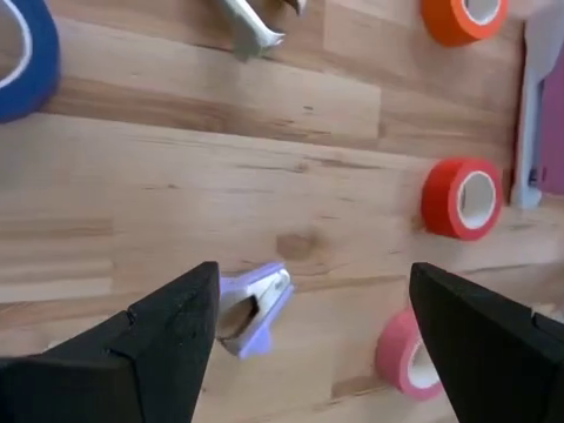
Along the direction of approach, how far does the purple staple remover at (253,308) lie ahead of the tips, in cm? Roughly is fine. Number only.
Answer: 9
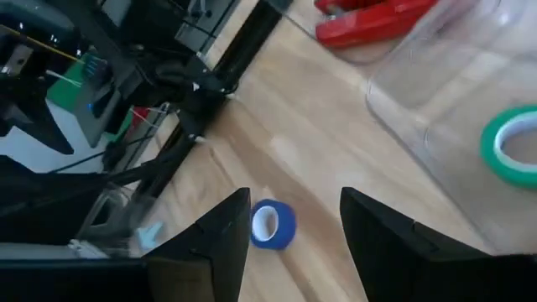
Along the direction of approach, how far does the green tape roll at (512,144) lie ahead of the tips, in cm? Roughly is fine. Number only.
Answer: 11
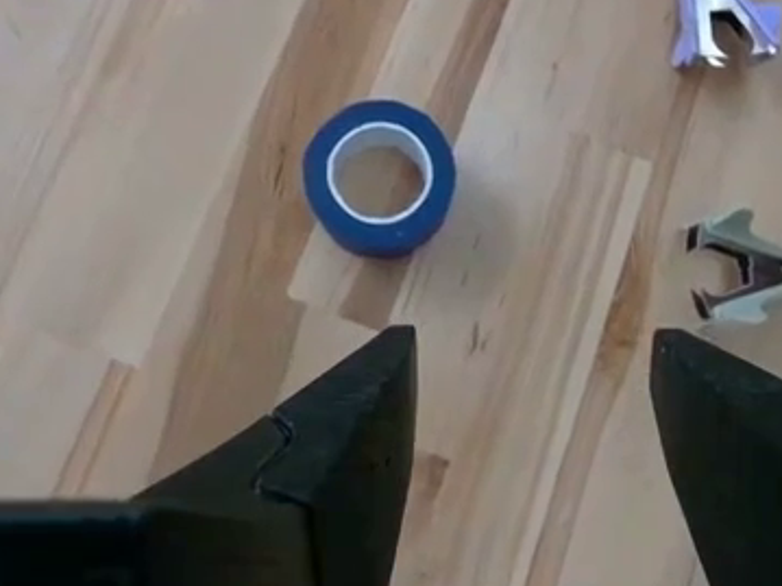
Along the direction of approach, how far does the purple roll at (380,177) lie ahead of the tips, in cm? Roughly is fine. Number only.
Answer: 20
